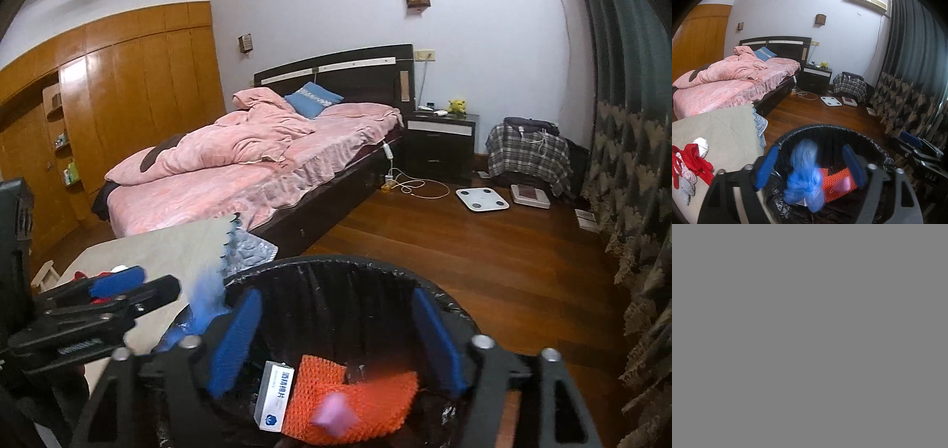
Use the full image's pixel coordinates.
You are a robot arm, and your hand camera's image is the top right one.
Query: Estimate the distance between the camera and the pink bed at pixel column 723, row 86. Give it in cm. Answer in a sentence.
Result: Along the camera's viewing axis, the pink bed at pixel column 723, row 86 is 62.1cm out.
Query: Which one is more in the foreground, the floor scale at pixel column 830, row 101 or the beige cloth at pixel column 723, row 131? Answer in a sentence.
Result: Of the floor scale at pixel column 830, row 101 and the beige cloth at pixel column 723, row 131, the shallower in depth is the beige cloth.
Query: How far apart are the floor scale at pixel column 830, row 101 and the nightstand at pixel column 817, row 77 in real space, point to point in cm? Answer in a sentence.
Result: distance from the floor scale at pixel column 830, row 101 to the nightstand at pixel column 817, row 77 is roughly 46.4cm
Query: 100cm: is the nightstand at pixel column 817, row 77 wider than that?
Result: No.
Query: Tell me which of the black-lined trash bin at pixel column 827, row 126 and the nightstand at pixel column 817, row 77 sits nearer to the lens. Answer in a sentence.
Result: Measured from the camera, the closer of the black-lined trash bin at pixel column 827, row 126 and the nightstand at pixel column 817, row 77 is the black-lined trash bin.
